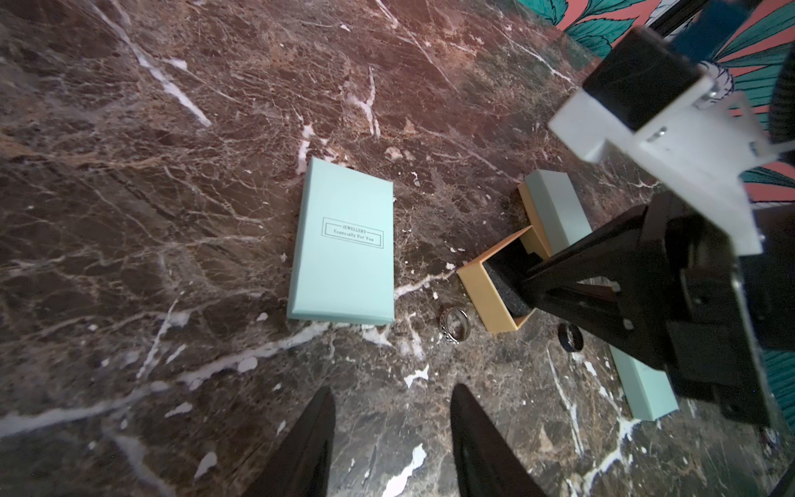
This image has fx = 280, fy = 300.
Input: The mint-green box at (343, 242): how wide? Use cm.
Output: 5.2 cm
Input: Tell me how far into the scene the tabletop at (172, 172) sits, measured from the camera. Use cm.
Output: 14.4 cm
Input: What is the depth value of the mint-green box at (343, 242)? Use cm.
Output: 14.5 cm
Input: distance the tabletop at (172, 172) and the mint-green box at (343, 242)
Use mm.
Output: 95 mm
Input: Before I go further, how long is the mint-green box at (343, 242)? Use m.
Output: 0.081 m
